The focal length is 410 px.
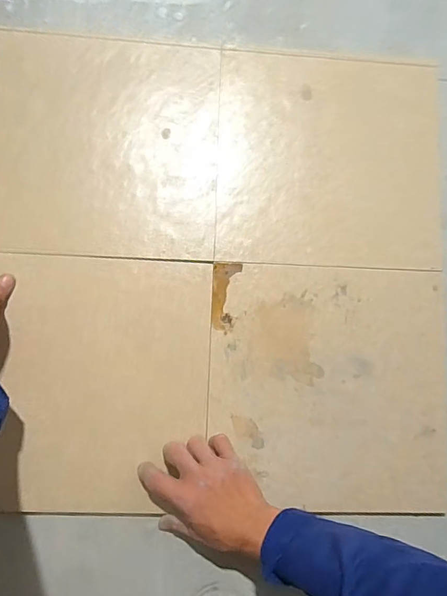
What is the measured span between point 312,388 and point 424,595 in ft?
0.780

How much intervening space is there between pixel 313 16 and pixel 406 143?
0.226m

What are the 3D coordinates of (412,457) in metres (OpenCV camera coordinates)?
(0.232, 0.196, 0.498)

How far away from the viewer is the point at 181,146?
0.535 metres

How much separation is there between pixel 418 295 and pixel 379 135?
0.215m

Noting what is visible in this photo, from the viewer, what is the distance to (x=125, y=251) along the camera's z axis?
51.3cm

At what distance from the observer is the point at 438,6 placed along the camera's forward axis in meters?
0.589

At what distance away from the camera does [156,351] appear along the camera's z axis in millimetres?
501

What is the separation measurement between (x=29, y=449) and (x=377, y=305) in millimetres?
455

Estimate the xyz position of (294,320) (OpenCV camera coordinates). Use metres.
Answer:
(0.089, 0.028, 0.512)

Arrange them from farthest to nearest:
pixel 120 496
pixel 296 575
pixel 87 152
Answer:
pixel 87 152 → pixel 120 496 → pixel 296 575

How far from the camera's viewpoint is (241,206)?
1.733 feet

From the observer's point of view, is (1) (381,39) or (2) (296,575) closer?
(2) (296,575)

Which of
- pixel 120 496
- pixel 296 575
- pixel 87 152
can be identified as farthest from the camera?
pixel 87 152

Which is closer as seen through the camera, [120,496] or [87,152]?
[120,496]

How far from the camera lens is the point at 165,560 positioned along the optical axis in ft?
1.576

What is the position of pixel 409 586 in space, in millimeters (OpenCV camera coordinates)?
(139, 216, 302)

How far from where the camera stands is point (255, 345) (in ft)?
1.662

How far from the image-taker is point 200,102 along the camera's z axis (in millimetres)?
542

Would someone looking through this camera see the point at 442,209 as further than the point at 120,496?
Yes

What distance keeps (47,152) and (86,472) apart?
0.396 metres

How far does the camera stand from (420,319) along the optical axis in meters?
0.515

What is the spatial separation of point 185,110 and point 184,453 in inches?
16.83
